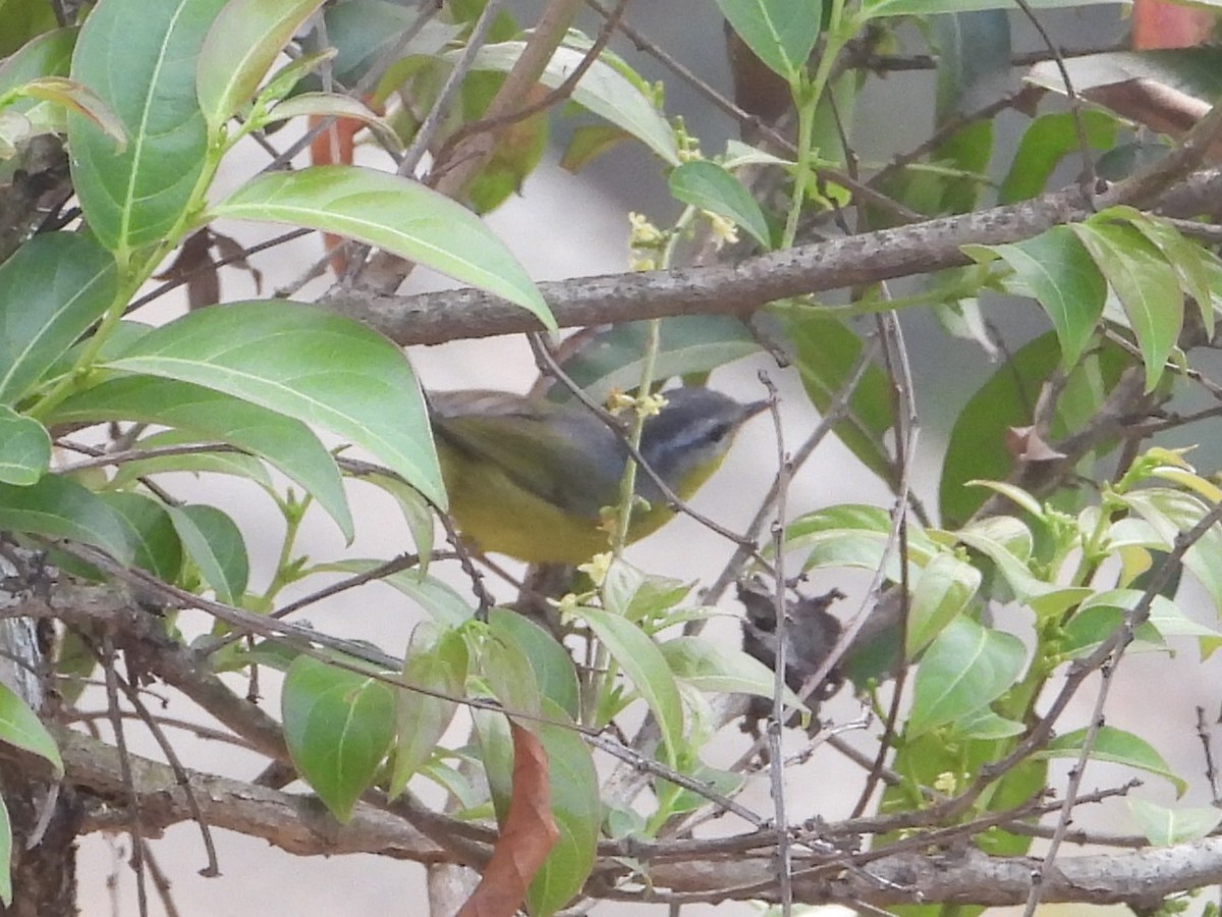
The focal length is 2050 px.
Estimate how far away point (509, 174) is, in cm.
41.7
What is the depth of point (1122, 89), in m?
0.373
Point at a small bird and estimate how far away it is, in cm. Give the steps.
Position in the image: (568, 466)
Edges: (446, 481), (764, 405)
Size in pixels = √((764 - 446)² + (481 - 405)²) = 327 px
Real size ≈ 7.7 cm
Distance = focal length × real size / size in pixels = 2050 × 7.7 / 327 = 48.3 cm
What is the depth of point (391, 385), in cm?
26.8
